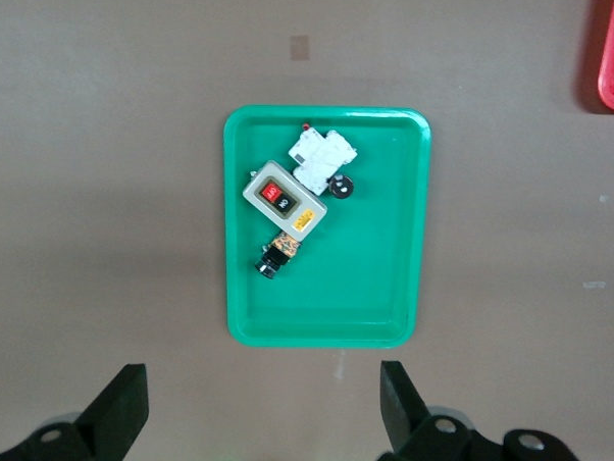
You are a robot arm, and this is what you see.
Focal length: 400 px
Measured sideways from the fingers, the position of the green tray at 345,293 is 9 cm right.
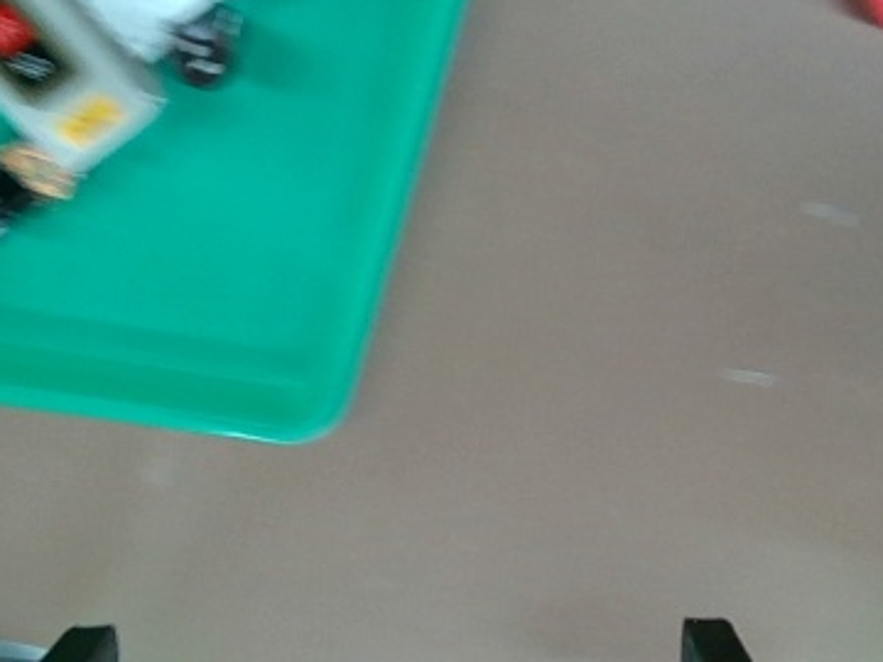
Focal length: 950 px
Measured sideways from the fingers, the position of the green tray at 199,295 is 15 cm left.
